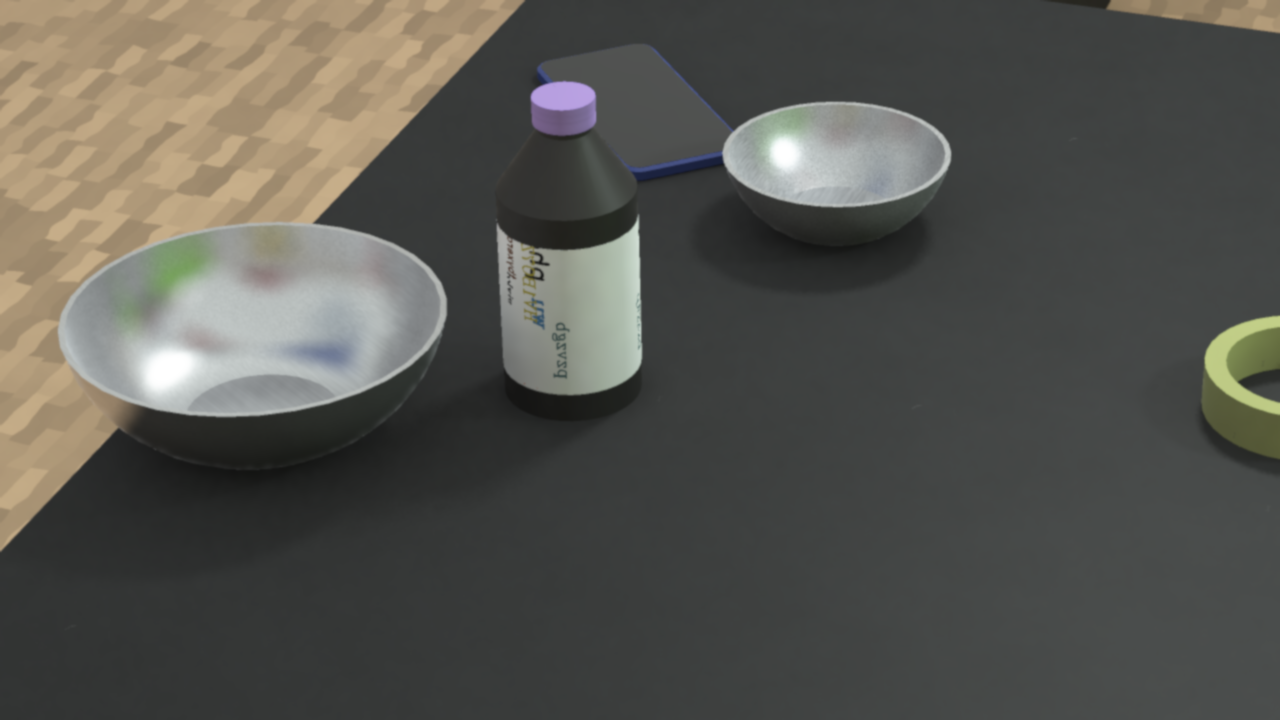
Q: How far does the bowl near [254, 341] lie from the point of view of this shot?
A: 1.70 meters
B: 15.38 meters
C: 7.38 meters
D: 3.54 meters
A: A
Q: Can you tell how far the surface at [553, 321] is from the camera?
A: 1.07 meters
B: 1.62 meters
A: B
Q: From the camera, how far is the bottle near [569, 265]?
A: 1.61 meters
B: 0.54 meters
C: 0.78 meters
D: 1.12 meters
A: A
Q: What's the distance between the bowl near [254, 341] and the phone near [645, 110]?
A: 0.32 meters
B: 0.15 meters
A: A
